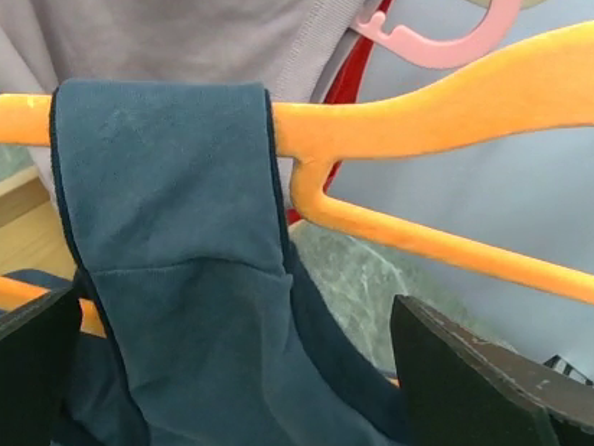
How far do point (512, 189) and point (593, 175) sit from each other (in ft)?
0.277

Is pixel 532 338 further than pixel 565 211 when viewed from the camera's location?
Yes

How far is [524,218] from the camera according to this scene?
0.672m

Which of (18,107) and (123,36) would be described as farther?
(123,36)

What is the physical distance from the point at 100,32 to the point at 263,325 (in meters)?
0.296

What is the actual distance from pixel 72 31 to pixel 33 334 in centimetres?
30.2

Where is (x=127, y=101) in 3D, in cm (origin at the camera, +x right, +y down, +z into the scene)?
(-3.5, -2.5, 11.3)

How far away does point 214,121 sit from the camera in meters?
0.114

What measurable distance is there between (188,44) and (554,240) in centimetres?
49.4

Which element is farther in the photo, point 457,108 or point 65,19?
point 65,19

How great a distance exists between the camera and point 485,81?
0.363ft

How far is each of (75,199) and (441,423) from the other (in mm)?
87

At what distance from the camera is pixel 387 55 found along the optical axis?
0.671 m

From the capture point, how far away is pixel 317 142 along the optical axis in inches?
4.71

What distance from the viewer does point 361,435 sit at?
0.151 meters

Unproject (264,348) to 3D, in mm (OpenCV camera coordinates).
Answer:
(-8, 30, 135)

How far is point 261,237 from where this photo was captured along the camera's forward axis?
119 mm

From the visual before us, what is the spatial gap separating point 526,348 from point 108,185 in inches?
28.85

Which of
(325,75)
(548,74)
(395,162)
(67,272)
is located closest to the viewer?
(548,74)

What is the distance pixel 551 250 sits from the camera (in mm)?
672

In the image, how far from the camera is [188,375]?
14.4cm

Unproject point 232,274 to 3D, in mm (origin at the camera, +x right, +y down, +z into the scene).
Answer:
(-14, 12, 124)

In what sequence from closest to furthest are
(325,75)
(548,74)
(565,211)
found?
(548,74), (325,75), (565,211)
